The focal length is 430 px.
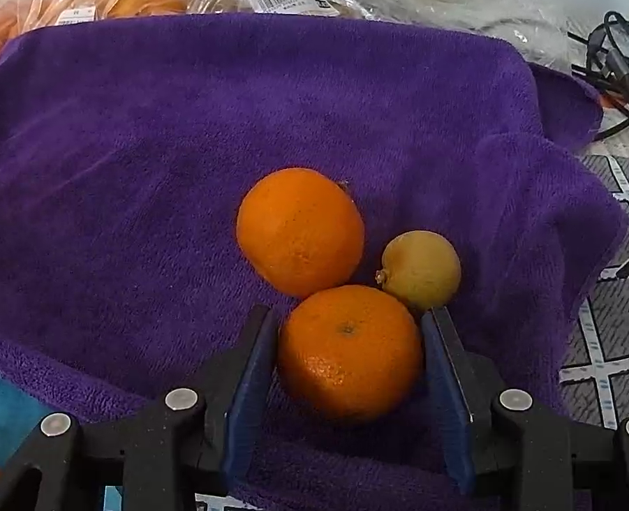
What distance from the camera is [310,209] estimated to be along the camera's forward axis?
12.4 cm

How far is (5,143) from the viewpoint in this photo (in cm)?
21.6

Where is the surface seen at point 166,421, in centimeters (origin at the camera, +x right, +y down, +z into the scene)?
(-2.8, 3.1, 7.3)

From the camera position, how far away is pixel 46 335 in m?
0.145

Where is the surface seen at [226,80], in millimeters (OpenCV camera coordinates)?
(-52, -98, 227)

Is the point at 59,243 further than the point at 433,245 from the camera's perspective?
Yes

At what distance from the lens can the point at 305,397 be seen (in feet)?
0.344

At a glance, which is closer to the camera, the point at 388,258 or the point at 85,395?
the point at 85,395

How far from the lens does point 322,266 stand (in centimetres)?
12.5

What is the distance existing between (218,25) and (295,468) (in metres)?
0.224

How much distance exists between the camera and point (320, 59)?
210 millimetres

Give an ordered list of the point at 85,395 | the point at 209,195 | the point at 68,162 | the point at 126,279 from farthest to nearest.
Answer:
the point at 68,162, the point at 209,195, the point at 126,279, the point at 85,395

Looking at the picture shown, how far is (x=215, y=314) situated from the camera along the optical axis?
0.484ft

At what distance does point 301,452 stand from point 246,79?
0.198 meters

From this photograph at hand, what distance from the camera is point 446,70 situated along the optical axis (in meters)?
0.192

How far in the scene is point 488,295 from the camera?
136 mm

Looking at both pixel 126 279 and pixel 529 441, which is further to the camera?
pixel 126 279

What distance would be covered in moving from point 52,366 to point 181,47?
0.195 metres

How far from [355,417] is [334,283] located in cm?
4.2

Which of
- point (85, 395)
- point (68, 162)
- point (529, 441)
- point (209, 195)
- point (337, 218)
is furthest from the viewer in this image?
point (68, 162)

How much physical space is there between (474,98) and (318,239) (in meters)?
0.123

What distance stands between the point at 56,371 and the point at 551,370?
0.134m

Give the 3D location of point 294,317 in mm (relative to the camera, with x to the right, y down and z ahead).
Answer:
(-5, 17, 115)
